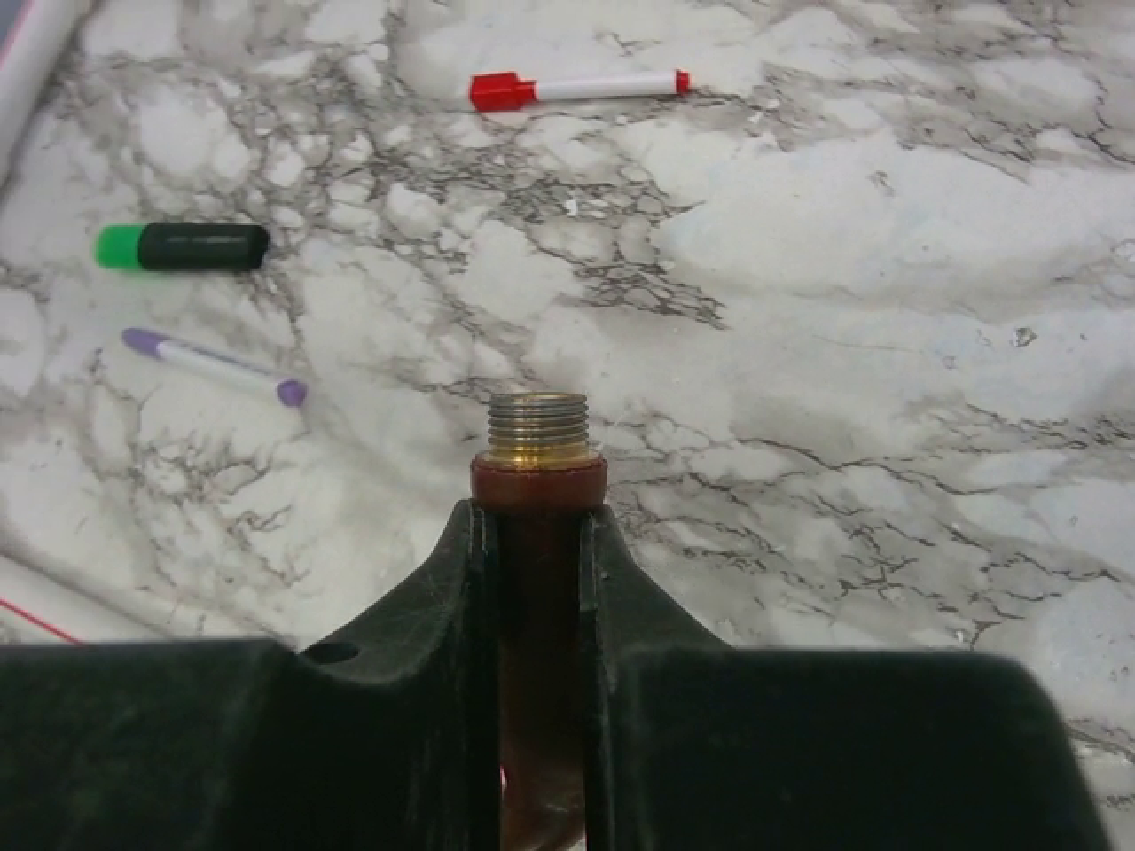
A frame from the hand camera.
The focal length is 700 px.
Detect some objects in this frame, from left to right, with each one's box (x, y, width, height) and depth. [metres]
1. white tube: [0, 555, 168, 89], 0.333 m
2. green highlighter: [94, 223, 176, 48], 0.362 m
3. purple and white pen: [121, 328, 188, 80], 0.342 m
4. white tube: [158, 340, 131, 55], 0.336 m
5. red and white marker: [468, 69, 224, 43], 0.327 m
6. white tube: [536, 71, 141, 32], 0.309 m

